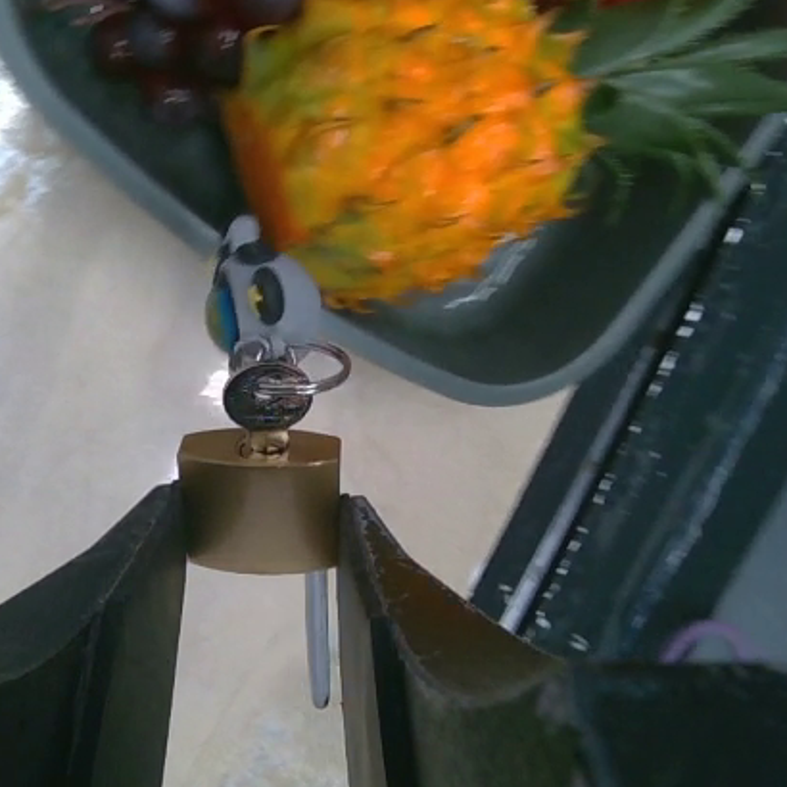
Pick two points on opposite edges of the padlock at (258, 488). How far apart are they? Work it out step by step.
Actual span: about 2.6 cm
Opposite edges: (257, 572), (260, 432)
Span in the image = sqrt((260 - 257)^2 + (572 - 432)^2) = 140 px
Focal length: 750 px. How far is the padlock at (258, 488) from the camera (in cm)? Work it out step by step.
Distance from the camera = focal length * actual span / span in the image = 750 * 2.6 / 140 = 13.9 cm
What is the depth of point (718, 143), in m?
0.26
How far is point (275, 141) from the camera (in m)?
0.21
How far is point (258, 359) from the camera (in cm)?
14.2
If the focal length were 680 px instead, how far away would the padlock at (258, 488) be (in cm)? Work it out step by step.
Distance from the camera = focal length * actual span / span in the image = 680 * 2.6 / 140 = 12.6 cm
